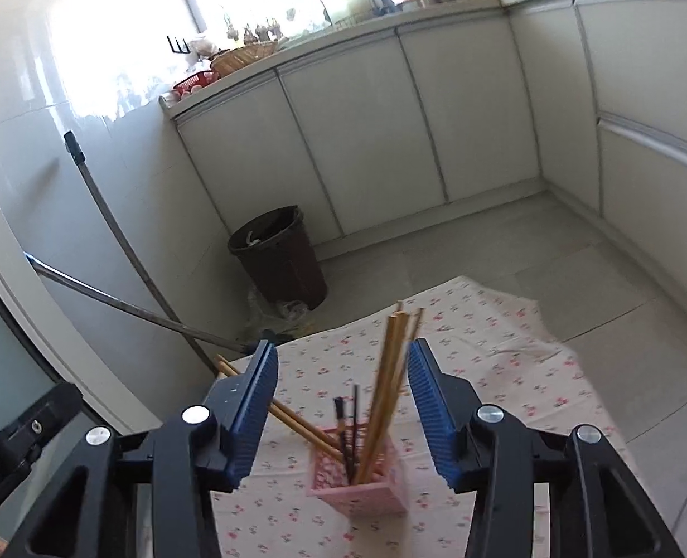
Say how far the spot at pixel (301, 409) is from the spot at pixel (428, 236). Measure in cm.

about 91.4 cm

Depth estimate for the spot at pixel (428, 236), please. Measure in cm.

about 122.5 cm

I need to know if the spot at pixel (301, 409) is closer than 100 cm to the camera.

yes

